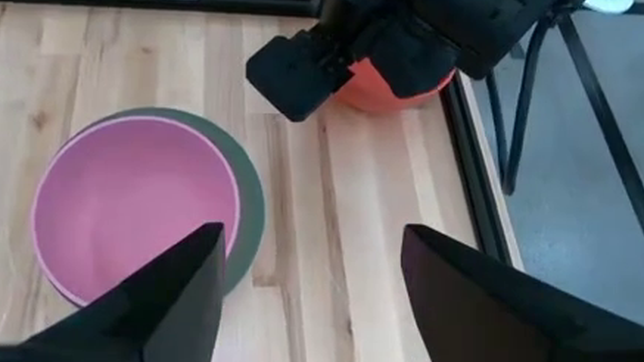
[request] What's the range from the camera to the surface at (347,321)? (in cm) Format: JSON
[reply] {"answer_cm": 43.4}
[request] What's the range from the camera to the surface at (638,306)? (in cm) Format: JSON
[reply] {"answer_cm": 151.0}
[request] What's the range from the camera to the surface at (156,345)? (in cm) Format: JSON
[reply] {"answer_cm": 5.9}
